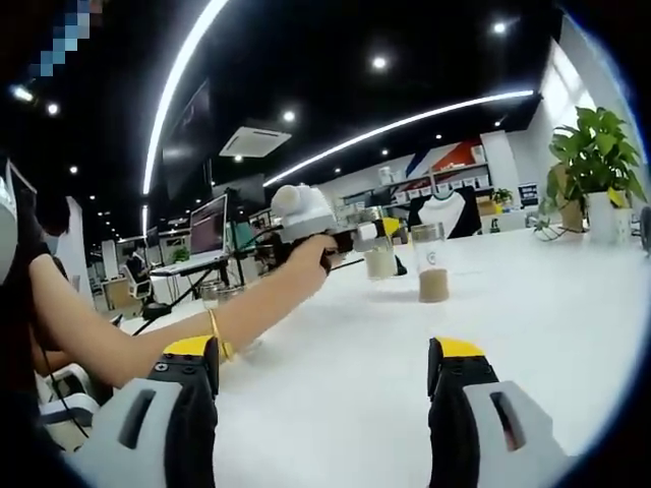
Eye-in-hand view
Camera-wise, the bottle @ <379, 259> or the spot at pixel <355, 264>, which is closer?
It looks like the bottle @ <379, 259> is nearer.
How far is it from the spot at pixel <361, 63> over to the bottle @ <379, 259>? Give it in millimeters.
Best guess: 2912 mm.
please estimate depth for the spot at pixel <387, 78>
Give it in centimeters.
Estimated at 235.7 cm.
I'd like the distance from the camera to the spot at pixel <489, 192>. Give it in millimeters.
3462 mm.
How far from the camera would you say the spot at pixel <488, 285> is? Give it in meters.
0.293 m or so.
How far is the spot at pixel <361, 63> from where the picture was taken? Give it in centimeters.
Its depth is about 200.7 cm.
